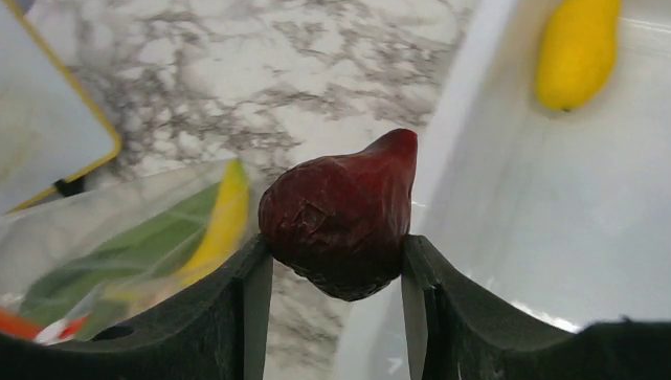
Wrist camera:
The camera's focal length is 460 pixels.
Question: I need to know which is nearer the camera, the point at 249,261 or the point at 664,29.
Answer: point at 249,261

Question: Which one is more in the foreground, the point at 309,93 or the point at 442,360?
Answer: point at 442,360

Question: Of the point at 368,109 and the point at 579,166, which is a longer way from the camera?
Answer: point at 368,109

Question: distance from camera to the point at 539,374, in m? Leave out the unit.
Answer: 0.046

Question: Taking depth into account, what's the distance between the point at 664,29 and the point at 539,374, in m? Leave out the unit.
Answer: 0.479

